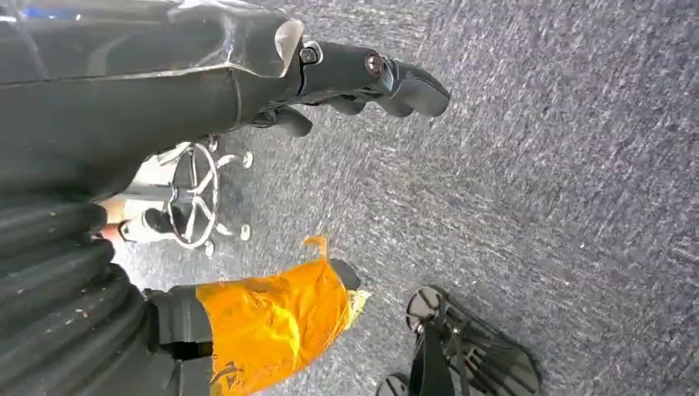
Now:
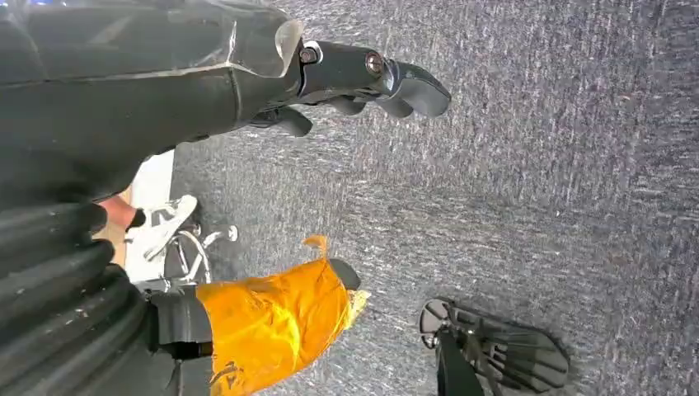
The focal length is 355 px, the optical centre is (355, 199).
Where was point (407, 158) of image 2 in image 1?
[444, 140]
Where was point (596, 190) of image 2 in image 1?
[632, 235]
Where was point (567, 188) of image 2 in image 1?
[601, 224]
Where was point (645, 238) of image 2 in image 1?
[663, 299]
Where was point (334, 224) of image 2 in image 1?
[350, 183]
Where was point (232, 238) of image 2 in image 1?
[246, 165]
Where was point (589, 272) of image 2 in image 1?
[592, 312]
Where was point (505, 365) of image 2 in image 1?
[479, 368]
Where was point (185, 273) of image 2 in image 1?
[193, 185]
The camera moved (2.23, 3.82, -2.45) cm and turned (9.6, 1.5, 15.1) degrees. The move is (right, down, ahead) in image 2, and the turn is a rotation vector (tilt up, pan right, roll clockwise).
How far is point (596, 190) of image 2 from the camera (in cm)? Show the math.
Match in image 1: (632, 235)
Lens distortion: small
Without the rotation = (632, 235) rotated by (-9.6, -1.5, -15.1) degrees = (629, 222)
Shift in x = 629 - 596 = 33 px
Pixels from centre = 629 - 355 = 274 px
Depth = (focal length · move right - pixels from centre · move ahead) / shift = (355 · 2.23 - 274 · (-2.45)) / 33 = (791.65 - (-671.3)) / 33 = 1462.95 / 33 = 44.3 cm
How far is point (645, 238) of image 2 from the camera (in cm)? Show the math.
Match in image 1: (663, 299)
Lens distortion: small
Without the rotation = (663, 299) rotated by (-9.6, -1.5, -15.1) degrees = (683, 276)
Shift in x = 683 - 645 = 38 px
Pixels from centre = 683 - 355 = 328 px
Depth = (focal length · move right - pixels from centre · move ahead) / shift = (355 · 2.23 - 328 · (-2.45)) / 38 = (791.65 - (-803.6)) / 38 = 1595.25 / 38 = 42.0 cm
